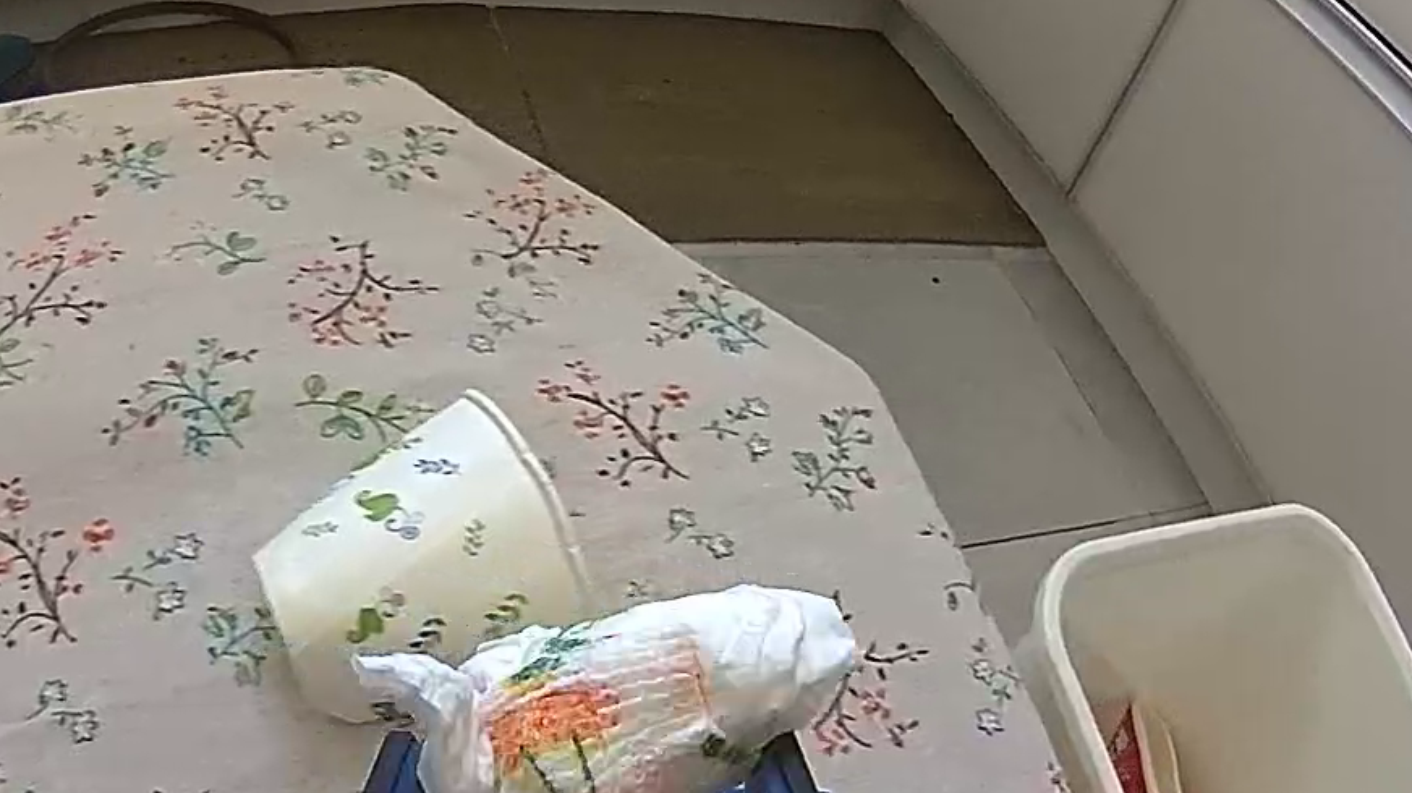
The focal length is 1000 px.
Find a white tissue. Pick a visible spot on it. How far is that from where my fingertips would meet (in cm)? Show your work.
Where the fingertips would meet: pixel (593, 777), depth ≈ 13.1 cm
White tissue: pixel (582, 742), depth ≈ 10.5 cm
Forward = object depth - fingertip depth = 10.5 - 13.1 = -2.6 cm
Right of the fingertips ≈ -0.1 cm
Down from the fingertips ≈ -1.1 cm
Total distance = √(forward² + right² + down²) = √((-2.6)² + (-0.1)² + (-1.1)²) = 2.8 cm
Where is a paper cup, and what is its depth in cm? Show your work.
Pixel: (438, 551)
Edge pixels: (277, 622), (555, 490)
Apparent size = √((555 - 277)² + (622 - 490)²) = 308 px
True size ≈ 8.1 cm
Distance = focal length · true size / apparent size = 1000 · 8.1 / 308 = 26.3 cm
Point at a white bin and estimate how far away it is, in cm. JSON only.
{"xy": [1320, 771], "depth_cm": 39.1}
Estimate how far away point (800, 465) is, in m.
0.345
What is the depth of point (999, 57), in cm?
86.3
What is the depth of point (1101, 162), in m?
0.764
